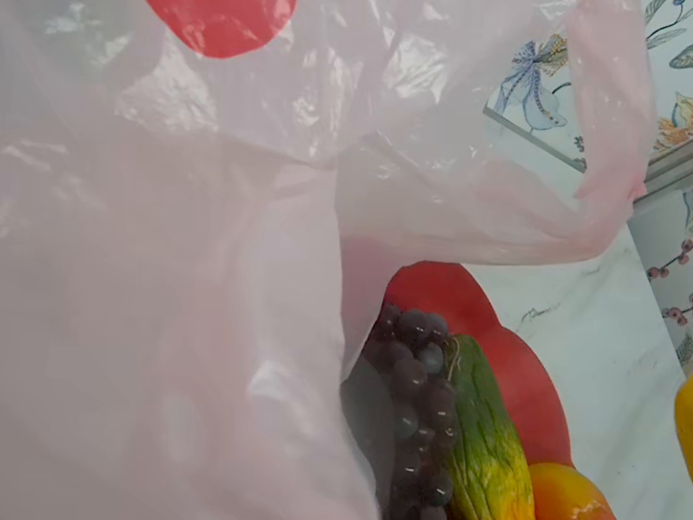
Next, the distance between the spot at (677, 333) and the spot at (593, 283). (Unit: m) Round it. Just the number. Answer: 0.24
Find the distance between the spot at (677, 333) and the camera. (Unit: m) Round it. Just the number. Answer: 0.82
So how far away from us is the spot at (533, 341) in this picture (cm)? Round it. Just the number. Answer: 53
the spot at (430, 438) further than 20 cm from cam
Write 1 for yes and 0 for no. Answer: 1
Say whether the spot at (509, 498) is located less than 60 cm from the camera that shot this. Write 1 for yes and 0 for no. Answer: 1
